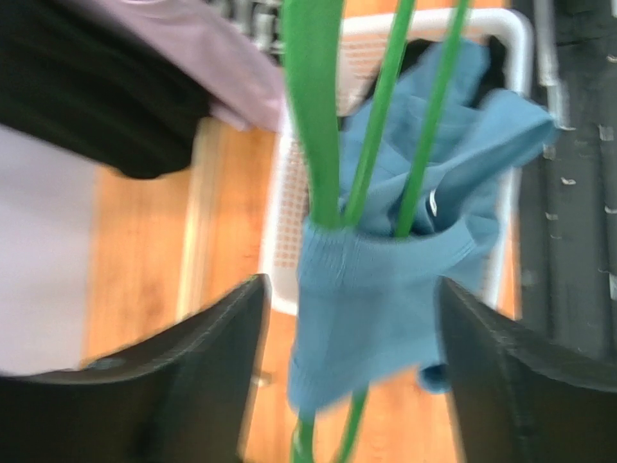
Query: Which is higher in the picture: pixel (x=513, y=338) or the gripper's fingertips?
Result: The gripper's fingertips.
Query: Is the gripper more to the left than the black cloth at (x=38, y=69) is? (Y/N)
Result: N.
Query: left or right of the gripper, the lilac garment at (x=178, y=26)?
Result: Left.
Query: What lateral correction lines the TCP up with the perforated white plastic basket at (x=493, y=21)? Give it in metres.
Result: Right 0.140m.
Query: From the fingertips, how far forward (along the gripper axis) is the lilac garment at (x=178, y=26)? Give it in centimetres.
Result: 28.5cm.
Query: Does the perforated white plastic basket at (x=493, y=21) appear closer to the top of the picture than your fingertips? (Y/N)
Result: Y.
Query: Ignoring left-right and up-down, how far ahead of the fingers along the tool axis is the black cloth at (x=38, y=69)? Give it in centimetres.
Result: 29.2cm.
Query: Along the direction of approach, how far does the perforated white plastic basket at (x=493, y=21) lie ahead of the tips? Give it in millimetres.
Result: 363mm.
